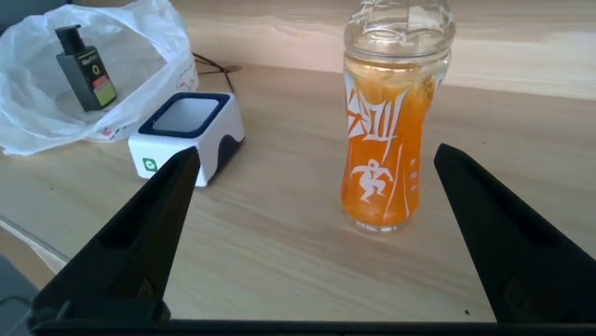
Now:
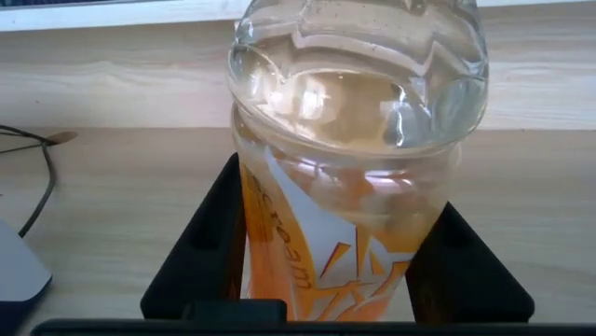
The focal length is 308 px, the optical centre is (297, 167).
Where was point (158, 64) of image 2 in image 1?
[307, 19]
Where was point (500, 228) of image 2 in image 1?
[545, 158]
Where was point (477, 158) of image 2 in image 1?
[554, 114]
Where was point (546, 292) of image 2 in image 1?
[557, 195]
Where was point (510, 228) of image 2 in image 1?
[554, 159]
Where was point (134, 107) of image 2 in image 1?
[283, 51]
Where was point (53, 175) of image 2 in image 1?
[233, 91]
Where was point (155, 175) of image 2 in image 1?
[297, 97]
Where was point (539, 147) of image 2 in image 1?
out of view
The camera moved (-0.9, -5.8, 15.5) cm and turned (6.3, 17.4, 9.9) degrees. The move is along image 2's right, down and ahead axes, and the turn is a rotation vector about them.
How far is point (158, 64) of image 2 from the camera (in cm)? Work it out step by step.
Match in image 1: (307, 19)
Lens distortion: small
Without the rotation = (307, 19) rotated by (-6.3, -17.4, -9.9) degrees = (190, 61)
Disparity in x = 190 - 158 = 32 px
Pixels from centre = 190 - 297 = -107 px
Depth = (focal length * move right - pixels from centre * move ahead) / disparity = (308 * (-0.9) - (-107) * 15.5) / 32 = (-277.2 - (-1658.5)) / 32 = 1381.3 / 32 = 43.2 cm
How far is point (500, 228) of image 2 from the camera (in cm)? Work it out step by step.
Match in image 1: (545, 158)
Lens distortion: small
Without the rotation = (545, 158) rotated by (-6.3, -17.4, -9.9) degrees = (416, 162)
Disparity in x = 416 - 500 = -84 px
Pixels from centre = 416 - 297 = 119 px
Depth = (focal length * move right - pixels from centre * move ahead) / disparity = (308 * (-0.9) - 119 * 15.5) / (-84) = (-277.2 - 1844.5) / (-84) = -2121.7 / (-84) = 25.3 cm
